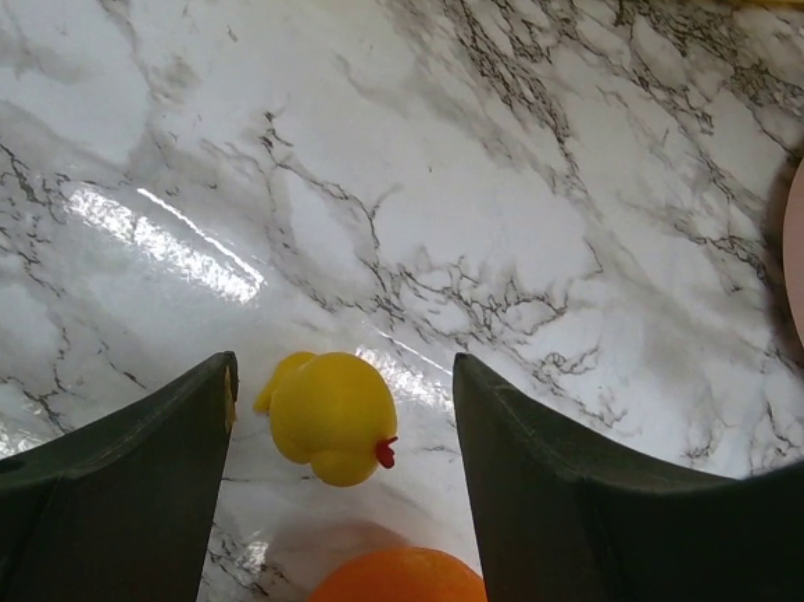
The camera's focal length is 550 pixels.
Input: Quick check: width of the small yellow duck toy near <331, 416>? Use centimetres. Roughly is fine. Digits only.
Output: 4
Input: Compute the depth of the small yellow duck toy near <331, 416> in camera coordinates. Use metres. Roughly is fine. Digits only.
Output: 0.15
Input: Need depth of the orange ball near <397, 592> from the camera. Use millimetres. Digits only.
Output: 155
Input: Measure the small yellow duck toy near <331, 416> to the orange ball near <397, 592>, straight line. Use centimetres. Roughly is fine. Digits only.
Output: 6
